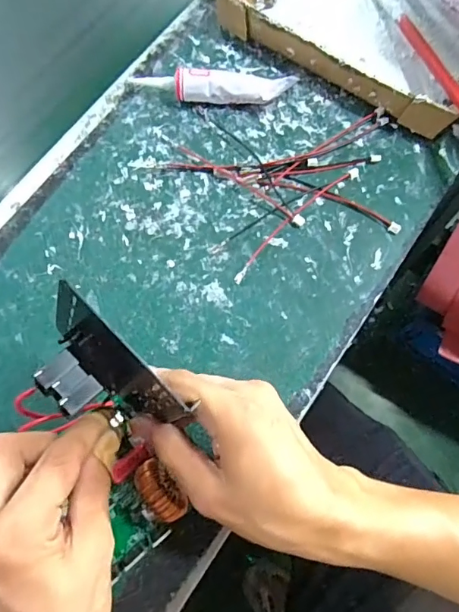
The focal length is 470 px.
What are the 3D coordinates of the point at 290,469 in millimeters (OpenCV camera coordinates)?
(32, 84, 246)

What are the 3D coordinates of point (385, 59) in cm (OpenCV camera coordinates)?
(14.0, -22.0, 39.8)

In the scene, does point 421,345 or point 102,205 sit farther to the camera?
point 421,345

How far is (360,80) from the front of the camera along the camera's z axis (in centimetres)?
36.9

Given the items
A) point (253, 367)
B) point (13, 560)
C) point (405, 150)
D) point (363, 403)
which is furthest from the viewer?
point (363, 403)

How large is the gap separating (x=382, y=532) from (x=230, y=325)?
16.9 cm

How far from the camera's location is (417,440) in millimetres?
1027

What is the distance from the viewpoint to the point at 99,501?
259 millimetres

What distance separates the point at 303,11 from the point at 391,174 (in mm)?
180

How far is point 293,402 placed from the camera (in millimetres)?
336

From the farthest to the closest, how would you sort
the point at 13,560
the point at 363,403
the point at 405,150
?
the point at 363,403 > the point at 405,150 > the point at 13,560

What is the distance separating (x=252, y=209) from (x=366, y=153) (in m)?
0.109

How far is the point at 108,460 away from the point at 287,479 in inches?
3.95

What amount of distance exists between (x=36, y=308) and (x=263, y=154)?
21.5 cm

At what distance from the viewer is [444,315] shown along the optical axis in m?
0.832

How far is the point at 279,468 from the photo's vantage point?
0.790 ft

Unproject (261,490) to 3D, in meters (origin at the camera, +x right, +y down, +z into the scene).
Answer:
(0.017, 0.091, 0.238)

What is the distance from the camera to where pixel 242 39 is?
1.349 feet

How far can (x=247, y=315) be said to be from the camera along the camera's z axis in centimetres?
35.3

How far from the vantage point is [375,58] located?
399mm

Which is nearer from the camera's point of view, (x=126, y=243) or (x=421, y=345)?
(x=126, y=243)

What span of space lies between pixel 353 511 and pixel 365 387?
82.3cm

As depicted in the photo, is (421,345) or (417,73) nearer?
(417,73)
